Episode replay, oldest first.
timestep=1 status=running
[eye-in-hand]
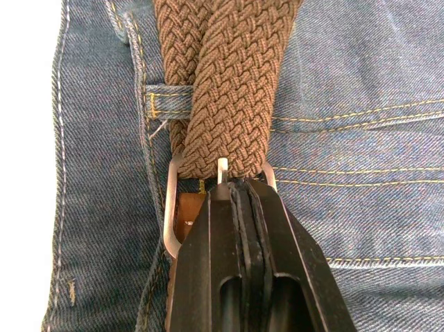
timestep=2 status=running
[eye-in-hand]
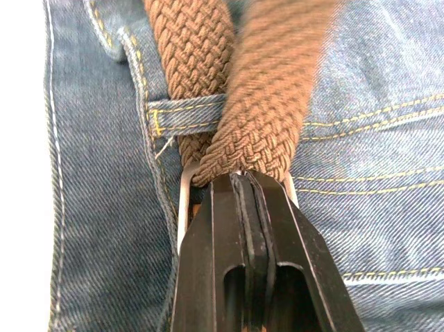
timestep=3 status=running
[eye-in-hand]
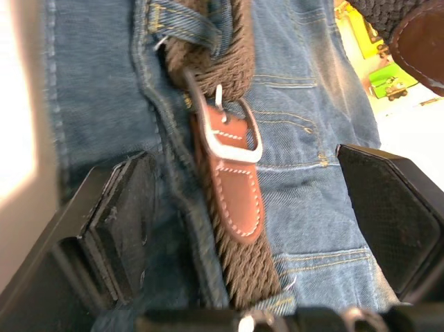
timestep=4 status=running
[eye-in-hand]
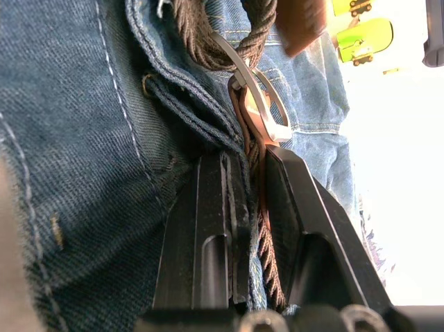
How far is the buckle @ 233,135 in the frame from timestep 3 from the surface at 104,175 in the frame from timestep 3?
Around 5.4 cm.
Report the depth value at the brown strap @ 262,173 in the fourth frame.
Around 8.7 cm.
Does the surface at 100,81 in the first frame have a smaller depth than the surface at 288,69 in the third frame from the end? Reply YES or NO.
NO.
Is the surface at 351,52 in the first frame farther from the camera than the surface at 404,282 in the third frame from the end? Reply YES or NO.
YES.
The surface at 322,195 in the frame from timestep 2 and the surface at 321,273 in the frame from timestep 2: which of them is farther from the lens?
The surface at 322,195 in the frame from timestep 2.
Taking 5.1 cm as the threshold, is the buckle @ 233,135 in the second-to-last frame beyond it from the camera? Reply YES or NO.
YES.
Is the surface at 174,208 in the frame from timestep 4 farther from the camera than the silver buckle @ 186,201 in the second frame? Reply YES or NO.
NO.
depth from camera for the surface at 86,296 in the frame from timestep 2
Around 8.5 cm.
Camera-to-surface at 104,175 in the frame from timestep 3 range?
Around 7.2 cm.
